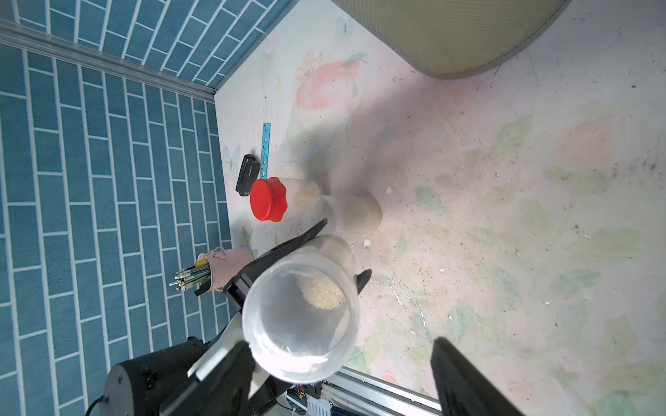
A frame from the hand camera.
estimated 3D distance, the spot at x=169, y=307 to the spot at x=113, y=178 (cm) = 35
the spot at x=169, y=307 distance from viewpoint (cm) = 66
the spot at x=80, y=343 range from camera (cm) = 53
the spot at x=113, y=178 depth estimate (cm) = 60
